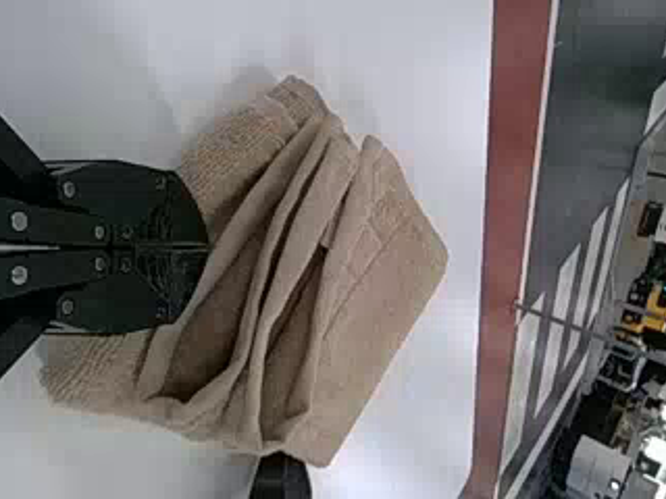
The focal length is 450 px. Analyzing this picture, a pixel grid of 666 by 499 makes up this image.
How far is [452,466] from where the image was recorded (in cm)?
65.8

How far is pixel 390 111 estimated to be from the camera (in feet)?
1.039

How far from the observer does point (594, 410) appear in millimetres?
7947

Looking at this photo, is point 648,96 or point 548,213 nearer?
point 548,213

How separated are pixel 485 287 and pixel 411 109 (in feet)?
8.934

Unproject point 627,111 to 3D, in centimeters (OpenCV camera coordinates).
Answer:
(301.4, -141.9, 442.3)

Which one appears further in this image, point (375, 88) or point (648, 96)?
point (648, 96)

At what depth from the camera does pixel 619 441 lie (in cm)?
795.5

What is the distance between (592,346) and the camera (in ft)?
22.384

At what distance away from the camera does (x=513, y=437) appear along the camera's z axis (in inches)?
183.39

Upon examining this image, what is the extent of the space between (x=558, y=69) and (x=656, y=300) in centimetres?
698.3

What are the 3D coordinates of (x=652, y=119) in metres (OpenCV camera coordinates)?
(4.131, -1.685, 5.568)

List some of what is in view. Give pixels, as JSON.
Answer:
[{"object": "towel", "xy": [373, 292]}]

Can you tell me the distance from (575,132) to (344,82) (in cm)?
362.9

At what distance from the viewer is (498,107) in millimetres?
2285

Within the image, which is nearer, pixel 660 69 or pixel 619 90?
pixel 619 90

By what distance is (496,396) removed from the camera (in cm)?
374.7

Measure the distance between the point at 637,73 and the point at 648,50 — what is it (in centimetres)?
32.2
